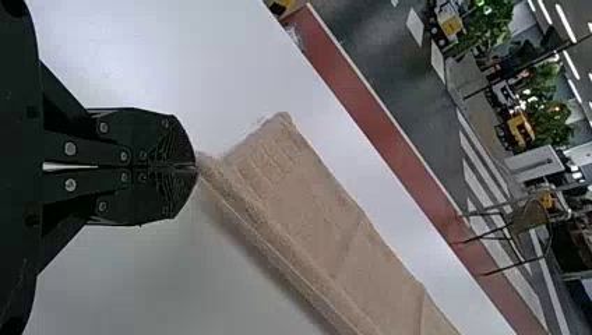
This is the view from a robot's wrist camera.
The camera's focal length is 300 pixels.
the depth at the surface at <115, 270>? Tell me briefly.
Approximately 0.234 m.
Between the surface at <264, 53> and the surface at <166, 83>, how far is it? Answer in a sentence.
I get 0.206 m.
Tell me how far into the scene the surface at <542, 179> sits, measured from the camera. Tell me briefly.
Roughly 6.925 m from the viewpoint.
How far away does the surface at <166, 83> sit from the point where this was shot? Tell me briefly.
Somewhere near 0.341 m.
